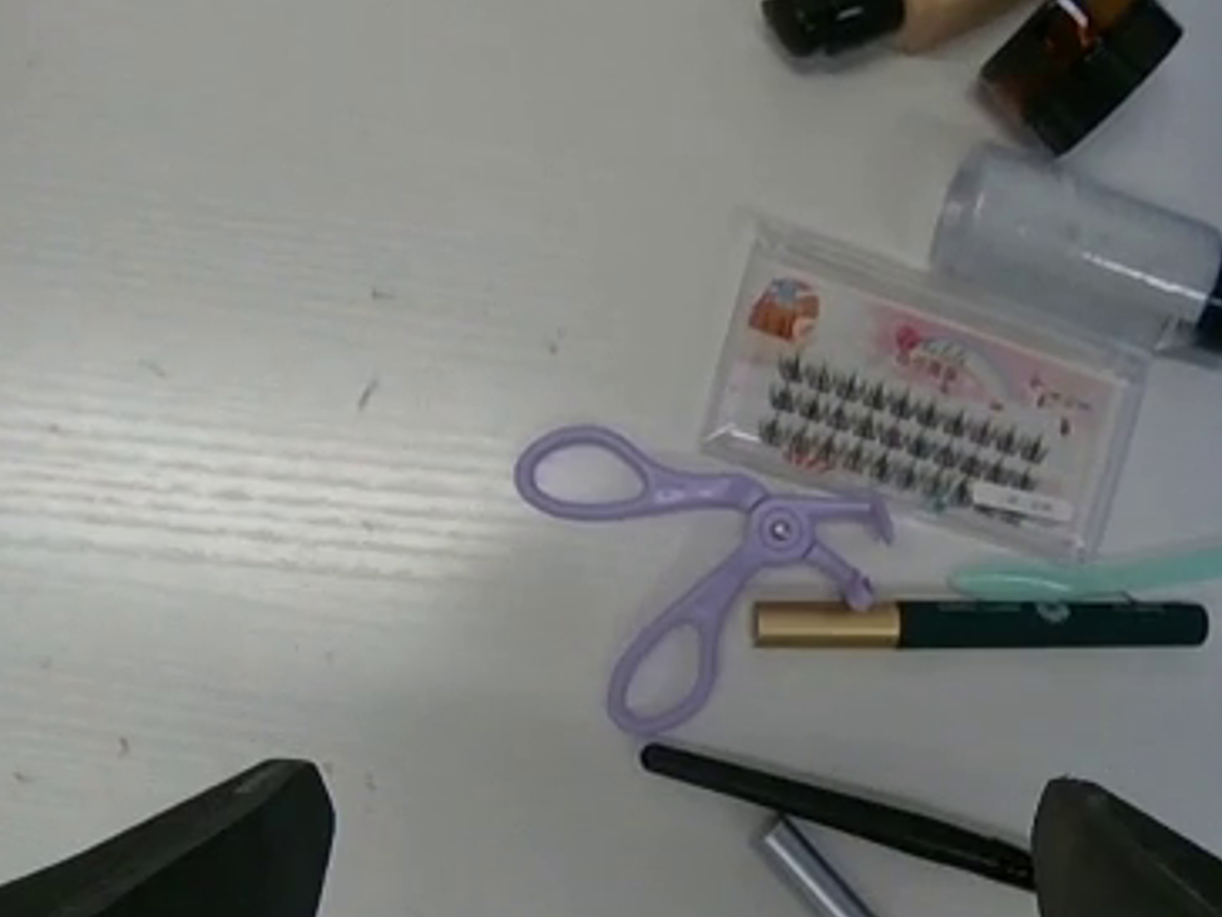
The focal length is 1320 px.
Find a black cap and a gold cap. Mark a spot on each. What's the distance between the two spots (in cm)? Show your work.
Black cap: at (847, 1), depth ~ 33.8 cm
Gold cap: at (787, 623), depth ~ 35.7 cm
Difference across the image ~ 16.0 cm
Depth difference = 35.7 - 33.8 = 1.9 cm
Distance = sqrt(difference across the image**2 + depth difference**2) = sqrt(16.0**2 + 1.9**2) = 16.1 cm
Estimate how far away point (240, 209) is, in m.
0.339
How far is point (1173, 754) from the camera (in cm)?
38.9
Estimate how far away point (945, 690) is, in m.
0.376
